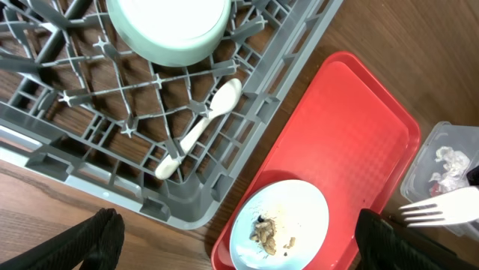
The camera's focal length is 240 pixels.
Q: Which one is closer to the fingertips here, the white spoon @ x=225, y=100 or the plate @ x=290, y=201?
A: the white spoon
